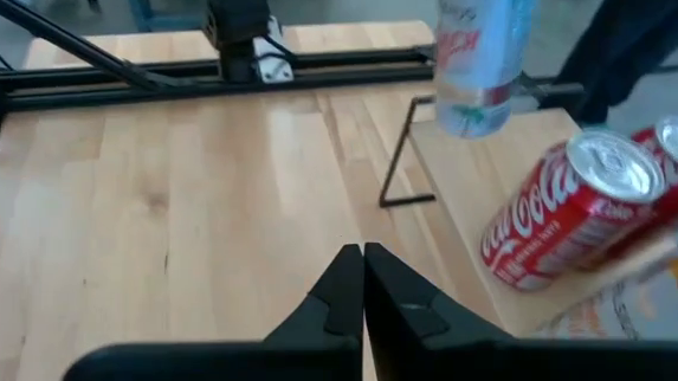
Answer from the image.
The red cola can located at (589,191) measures 67 mm across.
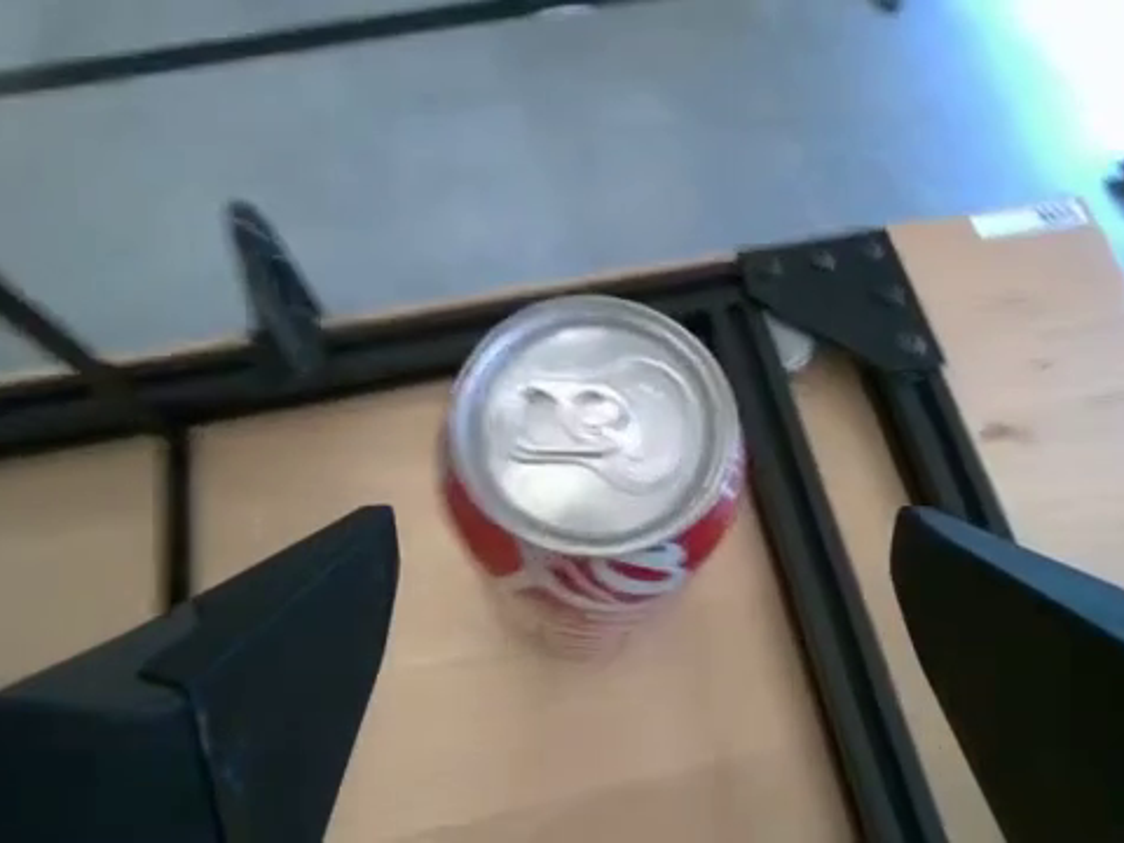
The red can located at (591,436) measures 63 mm across.
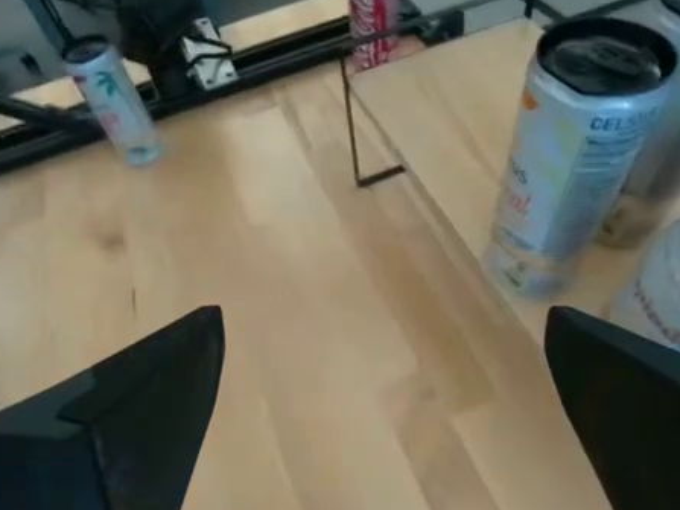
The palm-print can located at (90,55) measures 54 mm across.
